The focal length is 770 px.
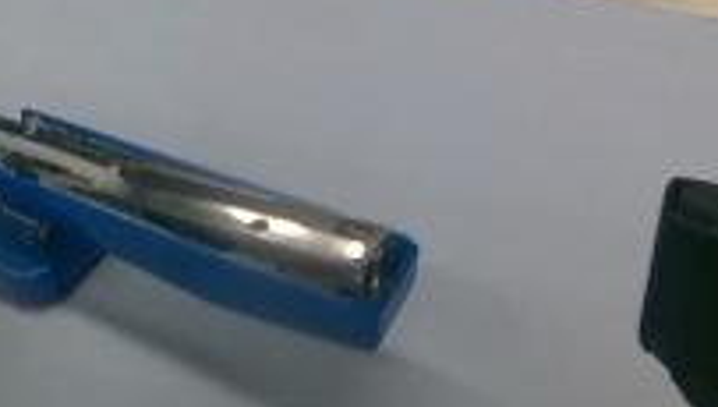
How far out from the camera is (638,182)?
23.4 centimetres

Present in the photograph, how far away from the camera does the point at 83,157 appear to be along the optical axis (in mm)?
182

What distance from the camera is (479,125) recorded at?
251 mm

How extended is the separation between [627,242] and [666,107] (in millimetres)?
65

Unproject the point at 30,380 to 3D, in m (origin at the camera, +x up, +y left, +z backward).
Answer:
(-0.042, 0.077, -0.172)

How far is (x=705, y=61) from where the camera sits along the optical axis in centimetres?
28.0

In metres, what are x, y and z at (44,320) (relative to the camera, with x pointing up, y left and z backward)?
(-0.030, 0.079, -0.184)

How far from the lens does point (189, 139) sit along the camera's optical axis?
9.43 inches

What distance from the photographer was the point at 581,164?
0.24m

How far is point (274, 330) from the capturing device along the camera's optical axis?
18.7 cm

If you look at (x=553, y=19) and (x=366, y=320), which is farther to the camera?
(x=553, y=19)

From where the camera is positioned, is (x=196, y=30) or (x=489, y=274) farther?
(x=196, y=30)

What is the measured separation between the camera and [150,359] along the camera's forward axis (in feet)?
0.59

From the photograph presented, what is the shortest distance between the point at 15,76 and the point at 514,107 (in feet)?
0.57

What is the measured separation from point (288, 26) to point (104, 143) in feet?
0.41

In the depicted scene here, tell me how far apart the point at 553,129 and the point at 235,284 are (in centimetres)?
12.9

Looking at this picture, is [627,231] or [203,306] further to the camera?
[627,231]

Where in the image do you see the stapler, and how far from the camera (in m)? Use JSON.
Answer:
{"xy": [76, 199], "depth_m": 0.172}
